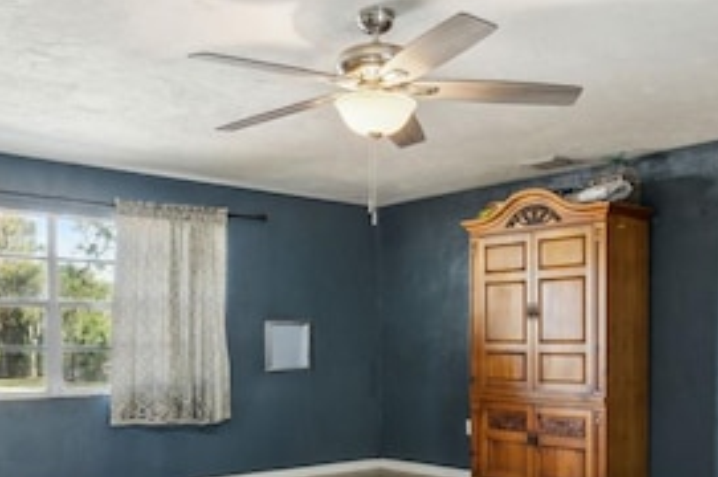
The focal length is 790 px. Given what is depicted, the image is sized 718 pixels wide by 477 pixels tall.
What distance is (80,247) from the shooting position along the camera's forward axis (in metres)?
5.70

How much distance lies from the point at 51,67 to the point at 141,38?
0.60 metres

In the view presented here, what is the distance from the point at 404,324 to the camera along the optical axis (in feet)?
24.2

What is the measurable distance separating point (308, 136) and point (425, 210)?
2.49 metres

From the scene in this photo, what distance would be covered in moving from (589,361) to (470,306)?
4.06 feet

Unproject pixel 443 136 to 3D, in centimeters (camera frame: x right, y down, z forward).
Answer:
(52, -61, 514)

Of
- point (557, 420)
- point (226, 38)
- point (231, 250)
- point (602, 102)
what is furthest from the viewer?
point (231, 250)

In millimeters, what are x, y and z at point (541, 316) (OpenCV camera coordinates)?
(1272, 574, 5630)

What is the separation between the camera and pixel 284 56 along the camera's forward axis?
3.70 m

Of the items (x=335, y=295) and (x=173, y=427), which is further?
(x=335, y=295)

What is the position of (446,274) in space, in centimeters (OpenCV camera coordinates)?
(76, 35, 711)

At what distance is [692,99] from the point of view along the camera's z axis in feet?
14.9

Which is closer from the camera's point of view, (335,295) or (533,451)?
(533,451)

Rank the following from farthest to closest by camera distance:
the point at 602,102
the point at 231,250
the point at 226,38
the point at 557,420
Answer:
the point at 231,250
the point at 557,420
the point at 602,102
the point at 226,38

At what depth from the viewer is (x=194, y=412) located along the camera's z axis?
5.90m

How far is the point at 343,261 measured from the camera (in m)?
7.35

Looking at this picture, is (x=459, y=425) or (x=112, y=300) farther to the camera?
(x=459, y=425)

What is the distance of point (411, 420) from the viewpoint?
7.18 meters

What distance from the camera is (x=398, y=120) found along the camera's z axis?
129 inches

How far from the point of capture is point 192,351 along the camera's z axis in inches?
236

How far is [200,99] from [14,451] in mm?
2759

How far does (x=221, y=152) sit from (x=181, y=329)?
141cm

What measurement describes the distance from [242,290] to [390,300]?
161cm
